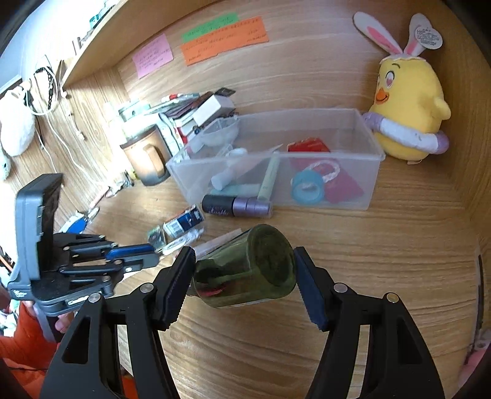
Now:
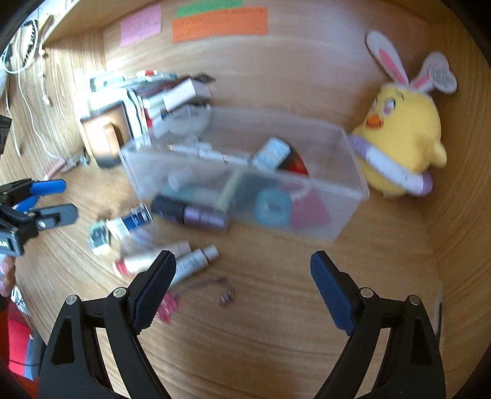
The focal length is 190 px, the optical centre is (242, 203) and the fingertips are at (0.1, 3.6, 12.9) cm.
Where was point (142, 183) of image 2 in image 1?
[190, 189]
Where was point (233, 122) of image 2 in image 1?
[260, 125]
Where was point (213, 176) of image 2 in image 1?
[249, 170]
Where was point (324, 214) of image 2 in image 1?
[354, 187]
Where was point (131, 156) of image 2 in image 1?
[178, 167]
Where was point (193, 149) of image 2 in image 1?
[229, 155]
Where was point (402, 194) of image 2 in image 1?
[422, 156]
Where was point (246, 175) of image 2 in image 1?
[280, 165]
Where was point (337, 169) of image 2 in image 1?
[359, 147]
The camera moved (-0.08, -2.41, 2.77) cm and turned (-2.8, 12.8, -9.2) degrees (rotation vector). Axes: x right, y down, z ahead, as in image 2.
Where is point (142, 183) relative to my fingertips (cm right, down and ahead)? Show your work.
In image 1: (190, 189)
Lens distortion: too large to triangulate
Depth ≈ 20.8 cm
Right of the camera ≈ -12.2 cm
Down from the camera ≈ -2.4 cm
From the fingertips = (right, down, depth) − fingertips = (-12.2, -2.4, 20.8) − (0.1, 3.6, 12.9) = (-12.3, -6.0, 7.9) cm
Would closing now pinch that exact spot? no
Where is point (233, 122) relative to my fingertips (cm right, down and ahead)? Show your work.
In image 1: (260, 125)
Lens distortion: small
With the camera's turn undone = (260, 125) rotated by (2.8, -12.8, 9.2) degrees = (231, 115)
Parallax in y = 115 − 122 = -7 px, too small to triangulate
Depth ≈ 28.2 cm
Right of the camera ≈ -1.4 cm
Down from the camera ≈ -12.8 cm
From the fingertips = (right, down, depth) − fingertips = (-1.4, -12.8, 28.2) − (0.1, 3.6, 12.9) = (-1.5, -16.4, 15.3) cm
Would closing now pinch that exact spot? no
